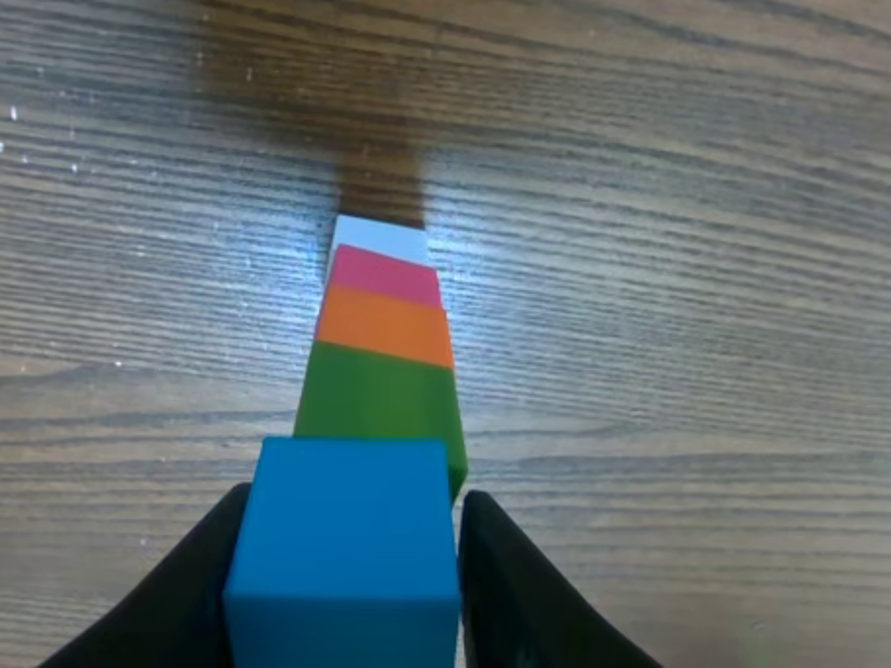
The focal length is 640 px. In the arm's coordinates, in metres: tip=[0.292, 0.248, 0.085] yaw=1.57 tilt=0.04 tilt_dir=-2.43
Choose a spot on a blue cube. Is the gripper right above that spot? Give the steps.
Blue cube: pixel (343, 576)
Where the gripper would land: (372, 272)
Offset right in the picture ≈ -0.001 m
Offset up in the picture ≈ 0.014 m (as if seen from straight overhead; perspective puts the point's pixel below the landing spot)
Picture right, in the arm's axes = (cos(yaw), sin(yaw)) = (cos(1.57), sin(1.57)) = (0.001, 1.000)
Picture up, in the arm's axes = (-sin(yaw), cos(yaw)) = (-1.000, 0.001)
Move = offset right * picture right + offset up * picture up = -0.001 * (0.001, 1.000) + 0.014 * (-1.000, 0.001) = (-0.014, -0.001) m
Goal = tip + move = (0.292, 0.248) + (-0.014, -0.001) = (0.278, 0.247) m
Distance to move = sqrt((-0.014)^2 + (-0.001)^2) = 0.014 m
Lined up (within 0.02 m)? 0.014 < 0.02, so yes
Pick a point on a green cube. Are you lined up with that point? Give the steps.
Green cube: pixel (373, 394)
Where the gripper would land: (372, 272)
Offset right in the picture ≈ 0.002 m
Offset up in the picture ≈ 0.013 m (as if seen from straight overhead; perspective puts the point's pixel below the landing spot)
Picture right, in the arm's axes = (cos(yaw), sin(yaw)) = (cos(1.57), sin(1.57)) = (0.001, 1.000)
Picture up, in the arm's axes = (-sin(yaw), cos(yaw)) = (-1.000, 0.001)
Move = offset right * picture right + offset up * picture up = 0.002 * (0.001, 1.000) + 0.013 * (-1.000, 0.001) = (-0.013, 0.002) m
Goal = tip + move = (0.292, 0.248) + (-0.013, 0.002) = (0.279, 0.250) m
Distance to move = sqrt((-0.013)^2 + 0.002^2) = 0.013 m
Lined up (within 0.02 m)? 0.013 < 0.02, so yes
